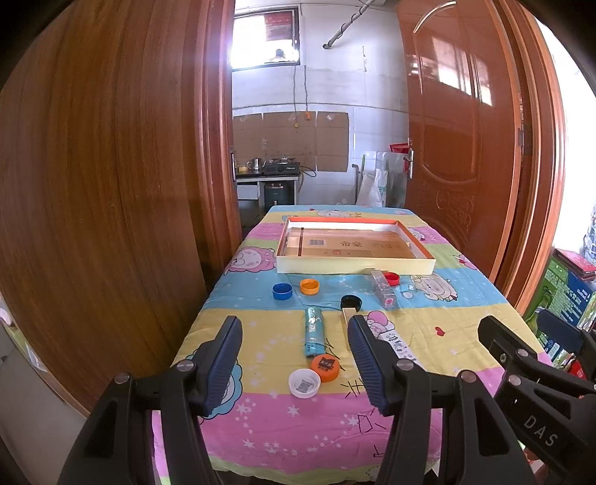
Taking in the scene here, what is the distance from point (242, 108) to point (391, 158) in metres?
1.691

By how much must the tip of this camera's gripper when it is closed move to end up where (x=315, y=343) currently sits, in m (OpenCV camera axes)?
(0.022, 0.058, 0.114)

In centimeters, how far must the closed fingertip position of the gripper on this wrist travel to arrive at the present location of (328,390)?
12.0

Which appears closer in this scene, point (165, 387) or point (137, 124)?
point (165, 387)

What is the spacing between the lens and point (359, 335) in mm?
98

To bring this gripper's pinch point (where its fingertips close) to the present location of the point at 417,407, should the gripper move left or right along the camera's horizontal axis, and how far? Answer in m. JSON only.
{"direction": "right", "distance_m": 0.037}

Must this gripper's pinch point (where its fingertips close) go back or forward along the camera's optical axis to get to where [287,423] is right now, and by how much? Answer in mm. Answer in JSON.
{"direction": "forward", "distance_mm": 37}

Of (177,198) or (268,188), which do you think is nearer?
(177,198)

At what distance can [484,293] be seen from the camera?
0.319 metres

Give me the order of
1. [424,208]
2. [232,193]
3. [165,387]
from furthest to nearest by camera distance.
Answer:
[424,208] → [232,193] → [165,387]

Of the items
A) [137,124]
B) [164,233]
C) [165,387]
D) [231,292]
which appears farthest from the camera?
[231,292]

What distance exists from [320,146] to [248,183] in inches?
35.43

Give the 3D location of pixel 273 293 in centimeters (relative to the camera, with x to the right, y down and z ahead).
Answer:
(-3.3, 4.9, 33.7)

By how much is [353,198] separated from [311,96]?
1.211m

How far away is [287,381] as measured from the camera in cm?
21.0

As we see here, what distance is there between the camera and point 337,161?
2240 mm

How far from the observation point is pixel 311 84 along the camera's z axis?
6.125 feet

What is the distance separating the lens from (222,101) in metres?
0.356

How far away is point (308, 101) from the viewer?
1.962m

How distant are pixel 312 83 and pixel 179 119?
232.8 cm

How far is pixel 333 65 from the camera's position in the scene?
1.742 m

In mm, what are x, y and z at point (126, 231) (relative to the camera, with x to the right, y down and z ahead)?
(-176, -31, 189)

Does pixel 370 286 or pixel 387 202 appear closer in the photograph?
pixel 370 286

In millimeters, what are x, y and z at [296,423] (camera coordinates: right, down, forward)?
(0, 145, 168)

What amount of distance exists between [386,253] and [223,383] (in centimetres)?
44.6

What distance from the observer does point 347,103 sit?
1941 mm

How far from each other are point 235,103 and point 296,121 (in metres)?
0.702
